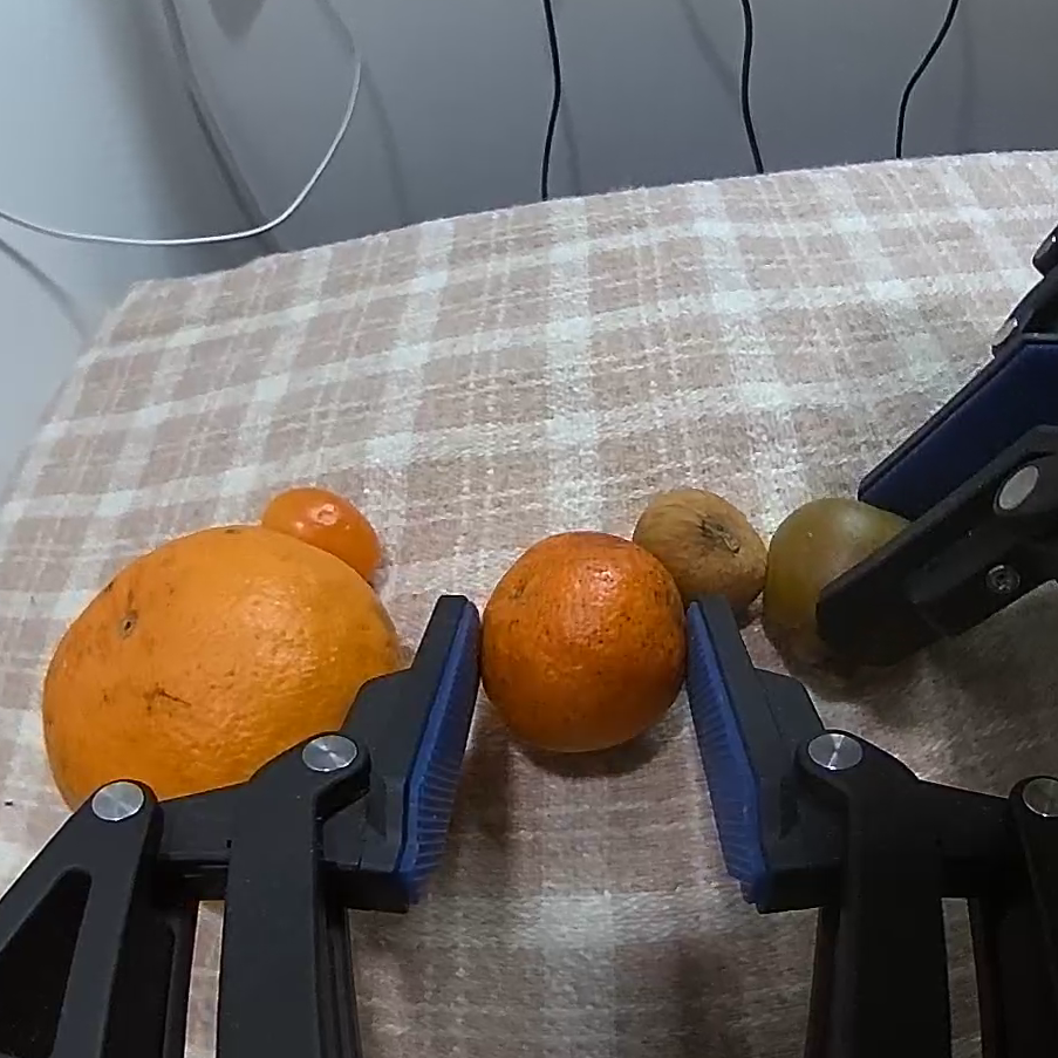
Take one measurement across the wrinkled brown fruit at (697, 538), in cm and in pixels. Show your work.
Physical size ~ 2.7 cm
Endpoints: (659, 495), (752, 600)
Size in the image = sqrt((752 - 659)**2 + (600 - 495)**2) = 140 px
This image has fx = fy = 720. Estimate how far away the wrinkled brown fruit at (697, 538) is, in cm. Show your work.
Depth = focal length * physical size / size in the image = 720 * 2.7 / 140 = 13.9 cm
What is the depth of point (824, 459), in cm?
16.7
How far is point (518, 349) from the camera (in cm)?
20.9
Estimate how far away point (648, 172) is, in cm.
45.0
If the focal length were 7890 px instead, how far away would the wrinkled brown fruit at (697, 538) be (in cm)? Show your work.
Depth = focal length * physical size / size in the image = 7890 * 2.7 / 140 = 152.2 cm
